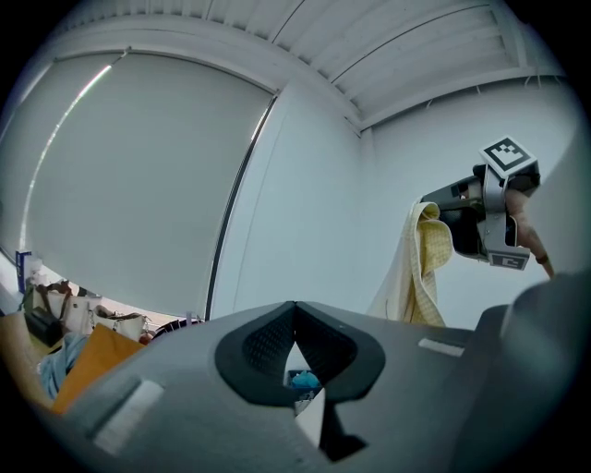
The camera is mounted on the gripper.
Which one's further back, pixel (342, 255) or pixel (181, 246)?
Pixel (342, 255).
Camera distance of pixel (363, 232)?
Approximately 114.3 cm.
At what distance from the camera does pixel (311, 179) appear?
Approximately 91.2 cm.
How far off is pixel (360, 141) from whoever took this picture?
Approximately 135.0 cm.
camera to pixel (227, 200) distance pls
Approximately 73.9 cm.
I need the actual distance from pixel (181, 246) to pixel (227, 200), not the on-screen one.
Approximately 35.2 cm.
